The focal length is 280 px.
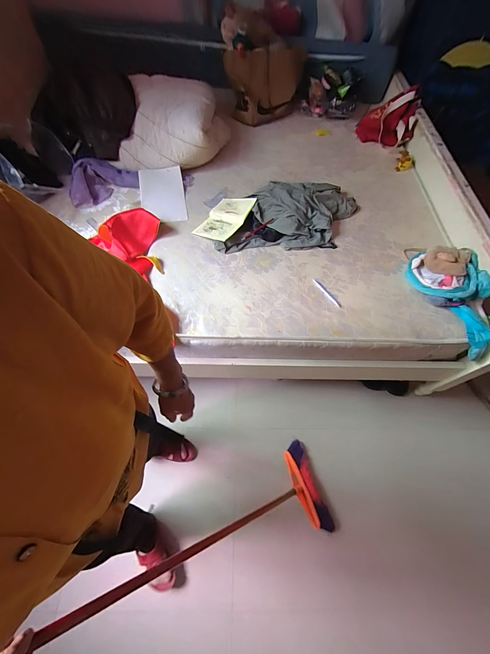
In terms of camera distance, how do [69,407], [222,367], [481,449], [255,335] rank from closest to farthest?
[69,407] → [255,335] → [222,367] → [481,449]

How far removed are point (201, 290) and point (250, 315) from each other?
0.655 ft

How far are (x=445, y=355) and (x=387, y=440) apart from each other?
48.3cm

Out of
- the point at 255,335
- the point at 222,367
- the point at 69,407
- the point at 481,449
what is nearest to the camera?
the point at 69,407

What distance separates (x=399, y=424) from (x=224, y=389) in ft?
2.641

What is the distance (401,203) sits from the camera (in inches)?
46.53

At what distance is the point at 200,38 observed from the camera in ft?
3.906

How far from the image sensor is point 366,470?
1184mm

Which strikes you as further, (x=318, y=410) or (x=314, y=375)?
(x=318, y=410)

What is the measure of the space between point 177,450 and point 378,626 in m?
0.920

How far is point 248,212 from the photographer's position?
42.10 inches

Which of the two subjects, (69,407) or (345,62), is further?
(345,62)

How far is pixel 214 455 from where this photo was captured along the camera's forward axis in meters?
1.189

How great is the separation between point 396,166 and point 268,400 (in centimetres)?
122.3

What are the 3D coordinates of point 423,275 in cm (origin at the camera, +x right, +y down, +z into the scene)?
(62.0, -17.9, 95.7)

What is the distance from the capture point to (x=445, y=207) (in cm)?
106.8

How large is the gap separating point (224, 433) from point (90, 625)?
0.757 metres

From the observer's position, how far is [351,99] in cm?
128.7

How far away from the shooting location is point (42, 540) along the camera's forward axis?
0.760 ft

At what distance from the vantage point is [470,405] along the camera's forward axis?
50.70 inches

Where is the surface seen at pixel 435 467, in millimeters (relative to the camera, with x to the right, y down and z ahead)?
(794, 586, 1151)

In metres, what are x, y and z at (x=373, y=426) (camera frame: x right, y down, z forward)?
(0.580, 0.451, 1.250)

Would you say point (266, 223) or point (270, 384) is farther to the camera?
point (270, 384)
